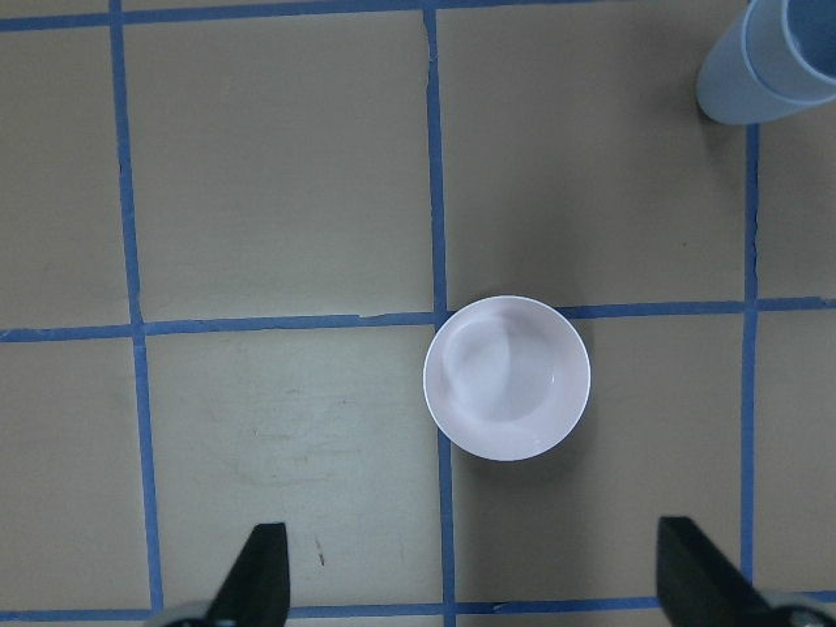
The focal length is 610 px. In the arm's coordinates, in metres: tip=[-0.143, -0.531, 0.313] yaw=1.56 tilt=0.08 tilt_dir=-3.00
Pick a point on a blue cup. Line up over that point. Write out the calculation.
Blue cup: at (771, 68)
Spot straight below the gripper: (446, 376)
Gap right in the image: about 0.188 m
Gap up in the image: about 0.191 m
Image right, in the arm's axes = (cos(yaw), sin(yaw)) = (cos(1.56), sin(1.56)) = (0.011, 1.000)
Image up, in the arm's axes = (-sin(yaw), cos(yaw)) = (-1.000, 0.011)
Move = gap right * image right + gap up * image up = 0.188 * (0.011, 1.000) + 0.191 * (-1.000, 0.011) = (-0.189, 0.190) m
New position = tip + move = (-0.143, -0.531) + (-0.189, 0.190) = (-0.332, -0.341) m
Distance to move = sqrt((-0.189)^2 + 0.190^2) = 0.268 m
Already lined up (within 0.02 m)? 0.268 >= 0.02, so no
